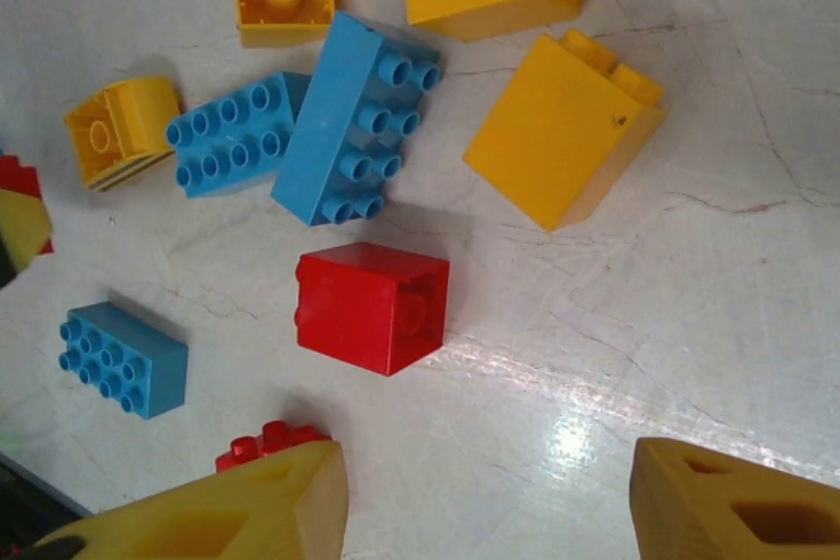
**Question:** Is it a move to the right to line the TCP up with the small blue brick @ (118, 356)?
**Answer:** no

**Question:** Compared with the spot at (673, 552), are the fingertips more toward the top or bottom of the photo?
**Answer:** top

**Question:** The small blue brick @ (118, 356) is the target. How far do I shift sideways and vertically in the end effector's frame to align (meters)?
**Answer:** 0.165 left, 0.090 down

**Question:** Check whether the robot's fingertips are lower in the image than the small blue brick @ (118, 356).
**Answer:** yes

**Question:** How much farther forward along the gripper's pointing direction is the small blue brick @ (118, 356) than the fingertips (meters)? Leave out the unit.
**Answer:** 0.150

